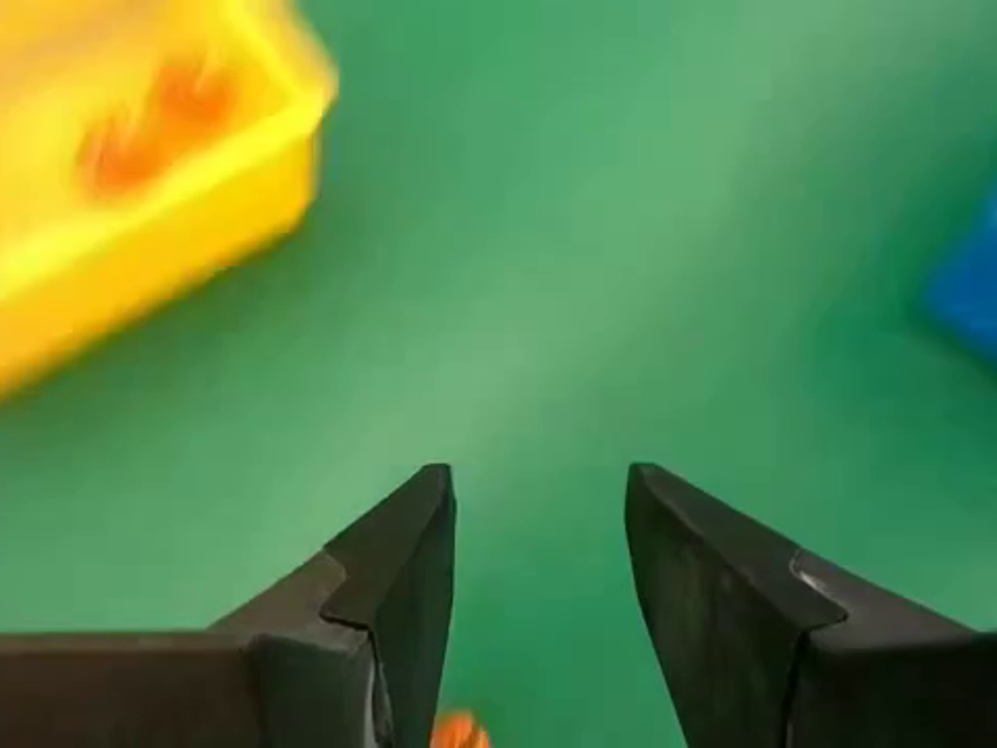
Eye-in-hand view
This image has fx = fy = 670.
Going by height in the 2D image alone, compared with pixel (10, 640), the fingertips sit higher.
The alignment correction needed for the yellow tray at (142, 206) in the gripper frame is 8.7 cm to the left and 4.0 cm up.
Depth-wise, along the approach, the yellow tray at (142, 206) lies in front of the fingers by 6.1 cm.
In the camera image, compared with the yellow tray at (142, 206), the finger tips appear lower.
